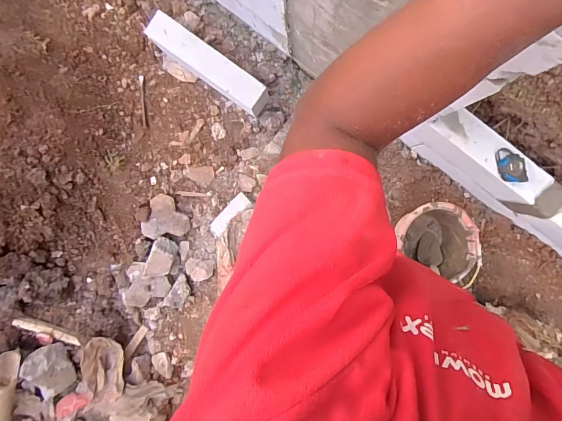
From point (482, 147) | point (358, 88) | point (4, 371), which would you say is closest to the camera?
point (358, 88)

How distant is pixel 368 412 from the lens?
0.163 metres

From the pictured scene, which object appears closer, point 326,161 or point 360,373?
point 360,373

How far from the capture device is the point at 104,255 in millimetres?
1533

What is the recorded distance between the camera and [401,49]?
224 mm

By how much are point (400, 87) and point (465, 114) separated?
0.919m

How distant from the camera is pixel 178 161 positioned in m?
1.544

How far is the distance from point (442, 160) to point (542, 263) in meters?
0.525

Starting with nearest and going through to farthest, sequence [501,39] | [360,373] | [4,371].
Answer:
[360,373] → [501,39] → [4,371]

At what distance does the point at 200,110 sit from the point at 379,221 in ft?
4.652

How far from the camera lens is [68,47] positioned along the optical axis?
149.9 cm

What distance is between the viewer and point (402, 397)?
0.180 metres

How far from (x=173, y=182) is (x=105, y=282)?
1.627 feet

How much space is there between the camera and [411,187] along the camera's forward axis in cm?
138.8

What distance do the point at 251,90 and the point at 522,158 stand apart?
90.5cm

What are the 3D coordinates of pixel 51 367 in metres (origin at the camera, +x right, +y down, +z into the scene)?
(-0.889, 0.608, 1.463)

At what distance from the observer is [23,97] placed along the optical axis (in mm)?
1391

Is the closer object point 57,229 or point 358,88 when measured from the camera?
point 358,88

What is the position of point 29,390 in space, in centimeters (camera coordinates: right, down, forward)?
(-95.9, 69.1, 144.7)

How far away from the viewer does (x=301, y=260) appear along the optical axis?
208 mm

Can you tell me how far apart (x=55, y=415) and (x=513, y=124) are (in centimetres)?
212.5

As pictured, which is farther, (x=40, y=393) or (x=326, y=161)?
(x=40, y=393)

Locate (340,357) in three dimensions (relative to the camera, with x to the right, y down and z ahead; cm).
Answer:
(2.8, 6.9, 17.1)
